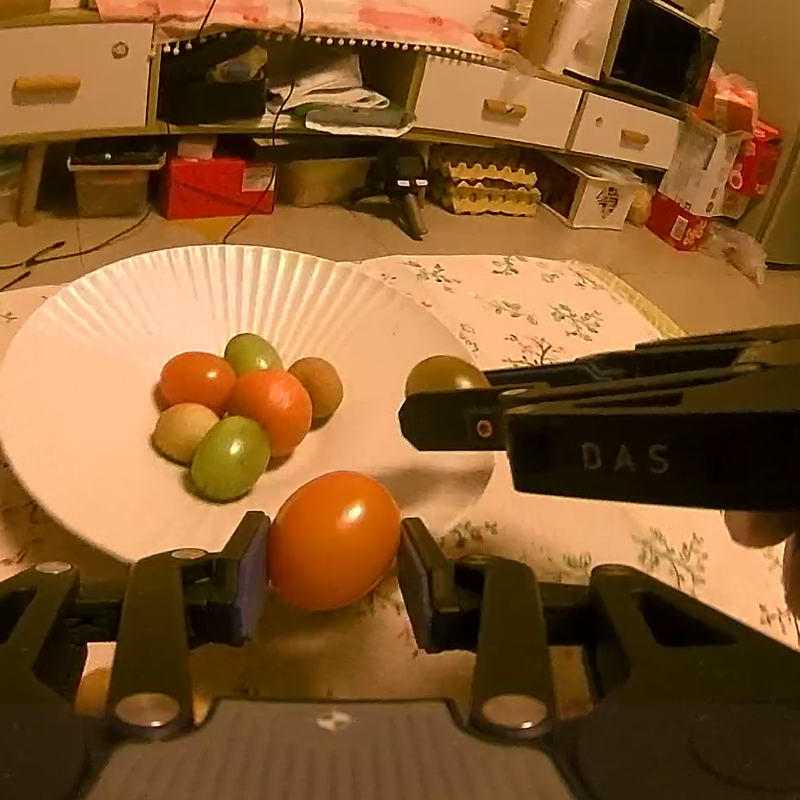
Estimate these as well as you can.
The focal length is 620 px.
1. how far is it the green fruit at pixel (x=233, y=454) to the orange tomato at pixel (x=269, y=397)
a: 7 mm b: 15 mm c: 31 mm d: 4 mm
c
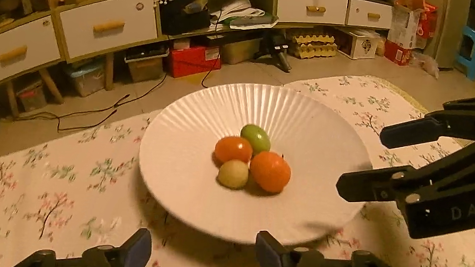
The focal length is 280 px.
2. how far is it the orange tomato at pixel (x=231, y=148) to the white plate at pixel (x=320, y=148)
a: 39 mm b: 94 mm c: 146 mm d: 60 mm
b
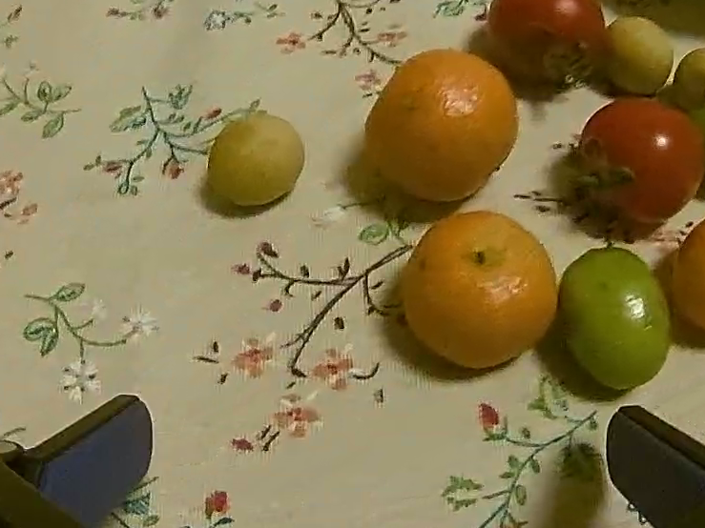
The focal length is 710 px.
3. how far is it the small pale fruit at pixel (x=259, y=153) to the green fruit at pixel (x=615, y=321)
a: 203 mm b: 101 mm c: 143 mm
b
